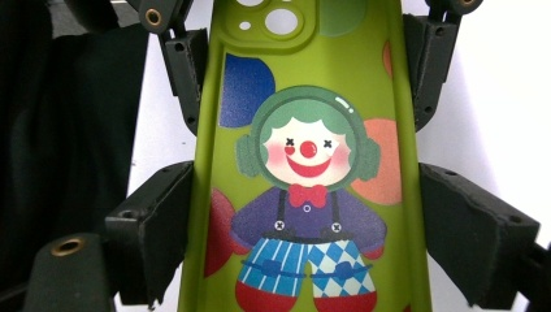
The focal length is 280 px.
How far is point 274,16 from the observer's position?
98 millimetres

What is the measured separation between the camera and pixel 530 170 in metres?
0.177

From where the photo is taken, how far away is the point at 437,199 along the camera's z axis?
0.248 ft

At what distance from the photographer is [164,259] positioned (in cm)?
6.8

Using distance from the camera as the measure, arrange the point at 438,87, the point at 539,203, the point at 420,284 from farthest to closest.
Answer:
the point at 539,203, the point at 438,87, the point at 420,284

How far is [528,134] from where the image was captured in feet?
0.608

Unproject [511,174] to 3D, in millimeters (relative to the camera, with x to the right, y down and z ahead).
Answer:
(149, 12, 177)

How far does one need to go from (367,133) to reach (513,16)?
0.744 ft

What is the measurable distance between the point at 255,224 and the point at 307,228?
1.5 cm

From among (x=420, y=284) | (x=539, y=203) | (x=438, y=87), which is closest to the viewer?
(x=420, y=284)

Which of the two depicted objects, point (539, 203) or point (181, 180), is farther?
point (539, 203)

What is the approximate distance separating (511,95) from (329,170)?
19.1cm

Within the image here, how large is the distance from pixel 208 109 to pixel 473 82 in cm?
19.9

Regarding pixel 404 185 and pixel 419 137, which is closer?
pixel 404 185

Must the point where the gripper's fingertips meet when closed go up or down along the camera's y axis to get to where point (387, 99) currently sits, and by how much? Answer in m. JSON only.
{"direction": "up", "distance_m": 0.025}

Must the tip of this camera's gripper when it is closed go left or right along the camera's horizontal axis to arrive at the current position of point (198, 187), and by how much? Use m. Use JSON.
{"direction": "left", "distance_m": 0.031}

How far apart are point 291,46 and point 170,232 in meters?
0.067

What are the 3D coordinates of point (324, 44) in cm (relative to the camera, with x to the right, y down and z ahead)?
(1.7, -3.7, 9.5)

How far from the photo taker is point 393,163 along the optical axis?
8.5 cm

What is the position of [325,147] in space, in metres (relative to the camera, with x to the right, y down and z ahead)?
(0.015, -0.003, 0.086)

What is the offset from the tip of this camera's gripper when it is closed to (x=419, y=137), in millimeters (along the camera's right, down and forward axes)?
(86, -19, 74)

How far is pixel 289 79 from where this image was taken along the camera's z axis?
9.2cm

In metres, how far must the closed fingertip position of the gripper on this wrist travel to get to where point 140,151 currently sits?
0.124

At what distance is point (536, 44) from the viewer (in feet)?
0.683

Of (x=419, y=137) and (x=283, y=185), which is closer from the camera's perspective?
(x=283, y=185)

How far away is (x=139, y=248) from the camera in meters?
0.058

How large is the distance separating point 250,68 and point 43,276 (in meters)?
0.074
